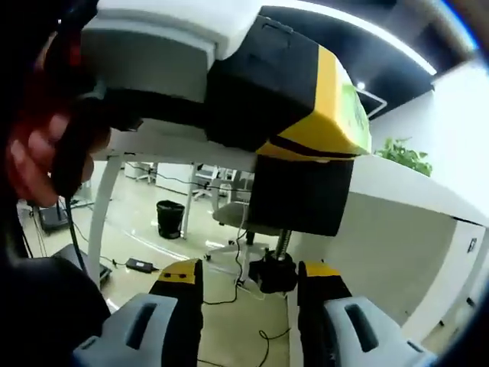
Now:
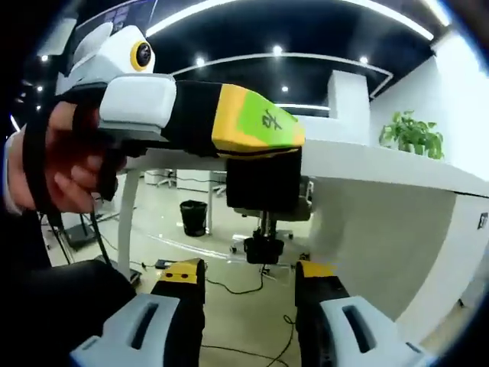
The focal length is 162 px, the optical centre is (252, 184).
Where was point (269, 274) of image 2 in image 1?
[243, 287]
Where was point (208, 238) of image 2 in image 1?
[182, 242]
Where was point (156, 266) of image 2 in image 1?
[127, 265]
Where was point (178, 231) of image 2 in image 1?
[152, 230]
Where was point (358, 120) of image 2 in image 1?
hidden
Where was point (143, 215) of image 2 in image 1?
[118, 209]
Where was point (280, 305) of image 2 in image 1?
[255, 319]
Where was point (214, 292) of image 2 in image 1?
hidden
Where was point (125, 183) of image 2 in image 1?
[104, 172]
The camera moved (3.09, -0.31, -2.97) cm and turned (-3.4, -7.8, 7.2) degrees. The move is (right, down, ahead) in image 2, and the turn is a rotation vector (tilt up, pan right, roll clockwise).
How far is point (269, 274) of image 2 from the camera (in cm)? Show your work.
Same point in image 1: (243, 287)
Lens distortion: too large to triangulate
Depth by eye ≈ 89.9 cm
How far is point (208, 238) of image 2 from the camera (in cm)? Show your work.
Same point in image 1: (182, 242)
Lens distortion: too large to triangulate
Depth by eye ≈ 134.0 cm
